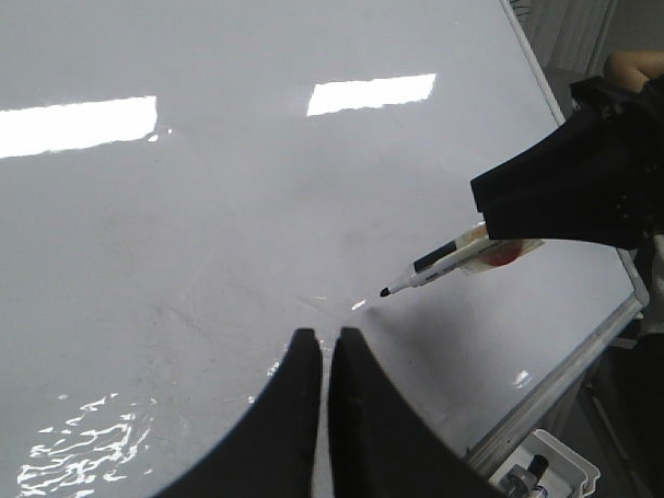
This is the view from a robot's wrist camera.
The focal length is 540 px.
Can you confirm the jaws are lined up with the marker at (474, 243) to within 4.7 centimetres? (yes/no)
No.
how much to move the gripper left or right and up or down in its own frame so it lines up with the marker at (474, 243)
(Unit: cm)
Right: 8.4 centimetres; down: 5.0 centimetres.
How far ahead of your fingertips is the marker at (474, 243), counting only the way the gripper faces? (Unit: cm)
About 18.0 centimetres.
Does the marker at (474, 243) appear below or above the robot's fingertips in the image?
Above.
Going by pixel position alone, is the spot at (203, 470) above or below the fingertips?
Below.
